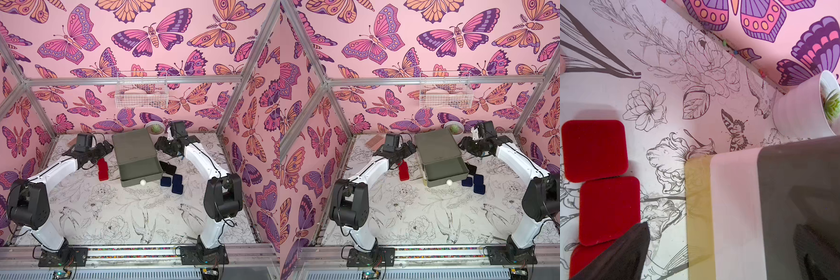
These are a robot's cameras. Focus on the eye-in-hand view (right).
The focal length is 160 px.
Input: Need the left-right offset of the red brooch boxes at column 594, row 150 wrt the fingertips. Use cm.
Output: Left by 13.3 cm
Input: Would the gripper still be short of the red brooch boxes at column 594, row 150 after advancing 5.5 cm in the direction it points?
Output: Yes
